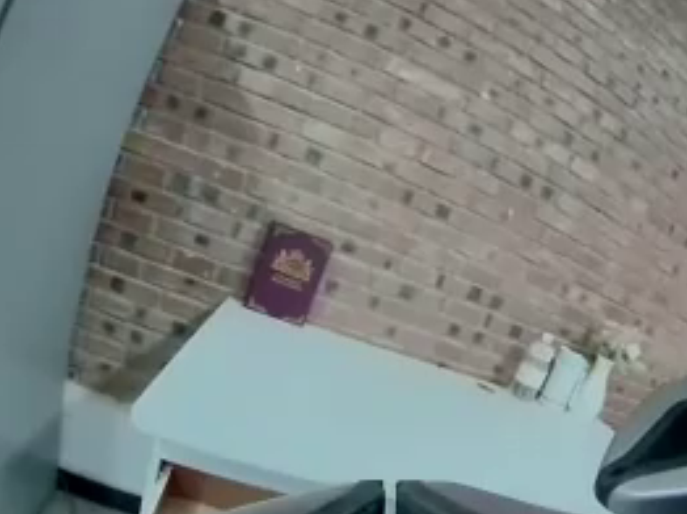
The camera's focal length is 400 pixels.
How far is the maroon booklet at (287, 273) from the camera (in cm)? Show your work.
Real size ≈ 16.2 cm
Endpoints: (255, 262), (319, 285)
Apparent size = sqrt((319 - 255)^2 + (285 - 262)^2) = 68 px
Distance = focal length * real size / apparent size = 400 * 16.2 / 68 = 95.3 cm
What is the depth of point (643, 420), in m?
0.195
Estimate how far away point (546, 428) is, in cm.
93.0
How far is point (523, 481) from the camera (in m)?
0.627
